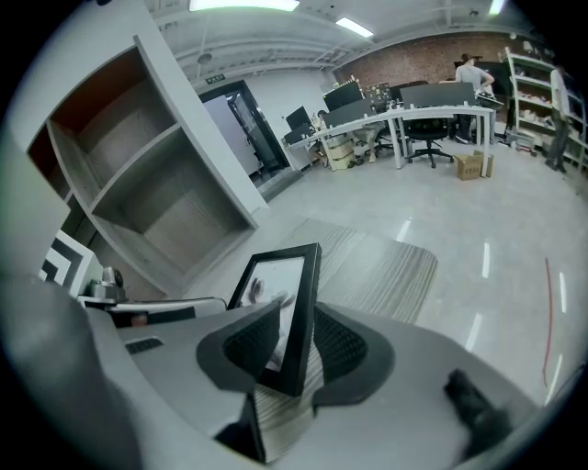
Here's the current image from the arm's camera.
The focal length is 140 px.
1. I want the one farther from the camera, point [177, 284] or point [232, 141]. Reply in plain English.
Point [232, 141].
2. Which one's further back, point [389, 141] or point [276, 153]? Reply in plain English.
Point [276, 153] is the farther one.
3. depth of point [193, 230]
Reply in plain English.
The depth is 341 millimetres.
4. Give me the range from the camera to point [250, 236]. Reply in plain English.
The depth is 309 millimetres.
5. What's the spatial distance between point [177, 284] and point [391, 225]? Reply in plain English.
1350 millimetres or so.
